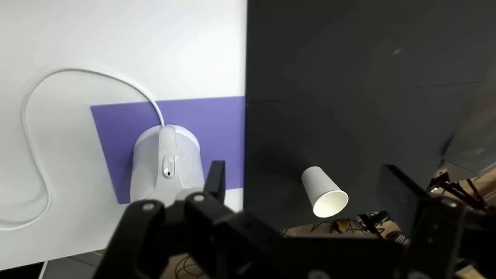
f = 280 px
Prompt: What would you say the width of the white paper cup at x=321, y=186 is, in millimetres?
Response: ~75 mm

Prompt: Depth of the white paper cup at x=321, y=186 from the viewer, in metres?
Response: ~0.673 m

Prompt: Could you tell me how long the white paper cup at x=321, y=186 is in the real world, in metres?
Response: ~0.128 m

